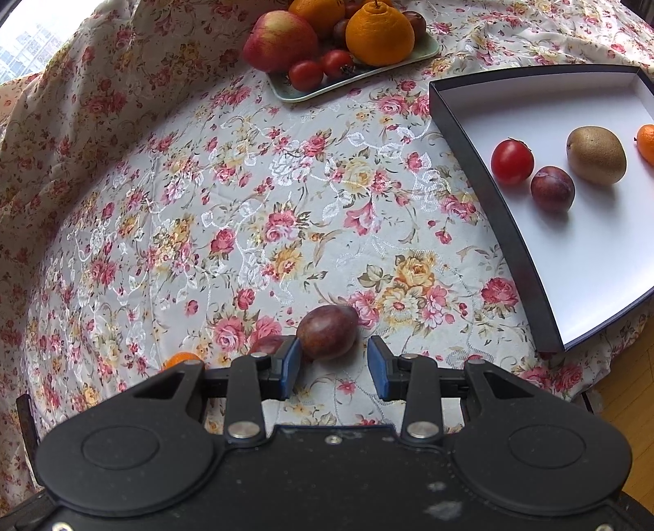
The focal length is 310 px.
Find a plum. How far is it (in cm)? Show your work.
Location: (328, 332)
Opposite edges: (319, 307), (340, 355)
Size in pixels = √((340 - 319)² + (355 - 307)²) = 52 px
Physical size ≈ 3.3 cm
Distance = focal length · physical size / size in pixels = 310 · 3.3 / 52 = 19.7 cm
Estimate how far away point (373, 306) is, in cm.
20.6
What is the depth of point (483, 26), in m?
0.241
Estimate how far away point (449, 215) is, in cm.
20.8
